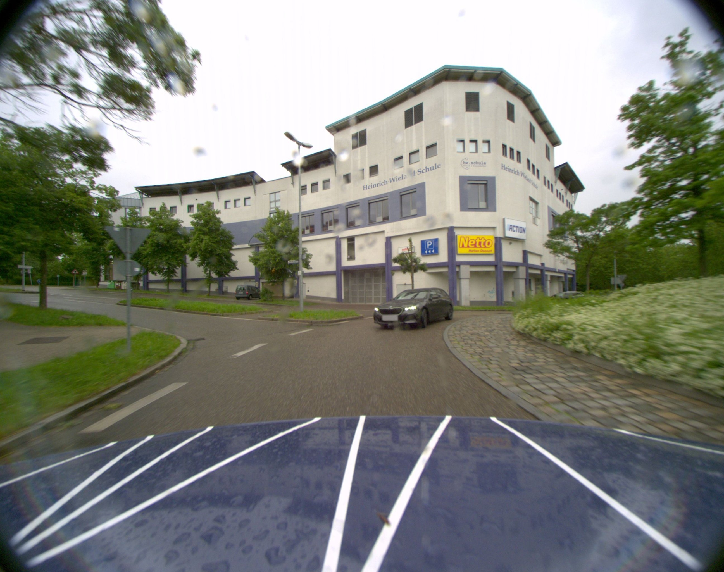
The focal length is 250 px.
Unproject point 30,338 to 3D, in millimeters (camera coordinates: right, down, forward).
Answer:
(-11183, 1645, 8529)

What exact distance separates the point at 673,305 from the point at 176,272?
154ft

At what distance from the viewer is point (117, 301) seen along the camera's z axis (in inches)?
874

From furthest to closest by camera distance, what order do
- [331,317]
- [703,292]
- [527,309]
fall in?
[331,317]
[527,309]
[703,292]

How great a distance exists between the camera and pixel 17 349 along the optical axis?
276 inches

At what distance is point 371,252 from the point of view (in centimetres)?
3057

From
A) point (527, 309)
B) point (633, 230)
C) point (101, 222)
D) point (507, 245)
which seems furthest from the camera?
point (507, 245)

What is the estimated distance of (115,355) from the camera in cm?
590

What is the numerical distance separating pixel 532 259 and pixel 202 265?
135 feet

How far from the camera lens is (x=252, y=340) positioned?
28.9 feet

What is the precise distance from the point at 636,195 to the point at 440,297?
7814 mm

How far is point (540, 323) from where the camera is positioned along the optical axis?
5879 millimetres

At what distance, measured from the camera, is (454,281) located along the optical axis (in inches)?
977

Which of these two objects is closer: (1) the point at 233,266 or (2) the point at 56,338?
(2) the point at 56,338

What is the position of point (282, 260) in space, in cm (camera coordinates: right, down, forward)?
(-857, -298, 2681)

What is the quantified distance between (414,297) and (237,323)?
8.93m

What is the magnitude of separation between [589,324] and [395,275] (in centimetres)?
2446

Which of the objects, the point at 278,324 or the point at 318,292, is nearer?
the point at 278,324

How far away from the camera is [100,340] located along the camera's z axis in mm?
8752

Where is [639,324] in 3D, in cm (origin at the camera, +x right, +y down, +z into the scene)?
(420, 54, 386)

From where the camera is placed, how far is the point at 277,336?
30.8 ft

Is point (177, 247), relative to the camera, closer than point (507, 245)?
No

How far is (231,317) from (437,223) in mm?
20244
